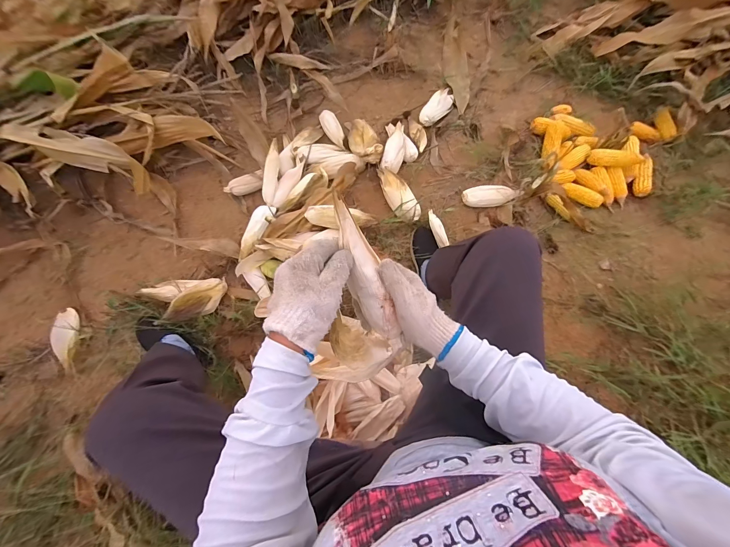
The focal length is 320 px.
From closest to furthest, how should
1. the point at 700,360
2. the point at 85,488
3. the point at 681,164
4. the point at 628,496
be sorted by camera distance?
the point at 628,496, the point at 85,488, the point at 700,360, the point at 681,164

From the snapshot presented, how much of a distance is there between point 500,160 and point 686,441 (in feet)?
2.987

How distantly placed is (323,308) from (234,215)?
0.828 metres

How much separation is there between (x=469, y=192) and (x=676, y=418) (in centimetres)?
79.2

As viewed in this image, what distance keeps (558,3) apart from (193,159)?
5.740 feet

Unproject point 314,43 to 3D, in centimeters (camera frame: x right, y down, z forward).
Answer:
(-19.9, -90.8, 125.3)

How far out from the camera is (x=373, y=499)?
0.288 meters

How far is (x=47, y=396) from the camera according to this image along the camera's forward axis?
0.794m

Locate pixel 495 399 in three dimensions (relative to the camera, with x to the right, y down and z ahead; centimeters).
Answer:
(15.9, 15.4, 38.7)

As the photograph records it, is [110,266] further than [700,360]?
Yes

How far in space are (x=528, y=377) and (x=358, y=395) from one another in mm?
452

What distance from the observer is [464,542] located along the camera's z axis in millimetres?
238

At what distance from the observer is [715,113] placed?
1245mm

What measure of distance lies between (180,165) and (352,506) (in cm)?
117.9

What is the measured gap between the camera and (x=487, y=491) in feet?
0.871

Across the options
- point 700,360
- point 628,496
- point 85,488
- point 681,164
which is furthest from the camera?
point 681,164

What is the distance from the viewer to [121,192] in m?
1.065

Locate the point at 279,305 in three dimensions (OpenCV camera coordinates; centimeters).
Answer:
(-9.0, 3.3, 33.4)

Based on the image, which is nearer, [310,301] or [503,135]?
[310,301]

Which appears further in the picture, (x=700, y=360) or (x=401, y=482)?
(x=700, y=360)

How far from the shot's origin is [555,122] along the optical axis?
43.29 inches

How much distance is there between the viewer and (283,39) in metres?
1.209

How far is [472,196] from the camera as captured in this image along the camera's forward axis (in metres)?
1.024
